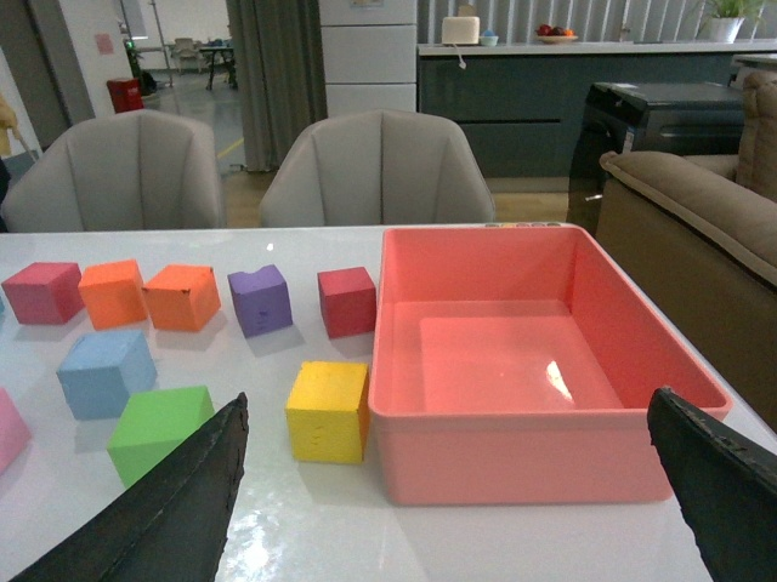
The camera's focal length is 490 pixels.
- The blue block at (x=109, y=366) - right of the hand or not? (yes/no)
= No
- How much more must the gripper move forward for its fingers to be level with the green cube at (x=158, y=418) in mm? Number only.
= 202
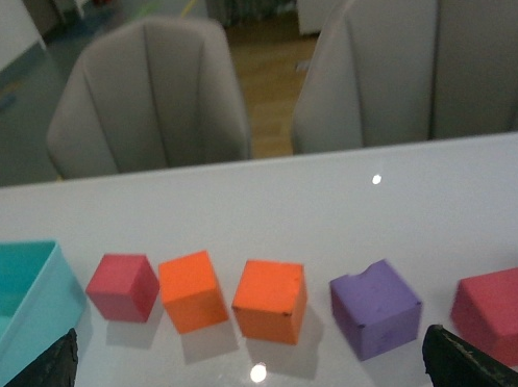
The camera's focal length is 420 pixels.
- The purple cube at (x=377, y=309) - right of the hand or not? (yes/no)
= Yes
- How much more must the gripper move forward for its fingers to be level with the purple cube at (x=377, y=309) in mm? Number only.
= 213
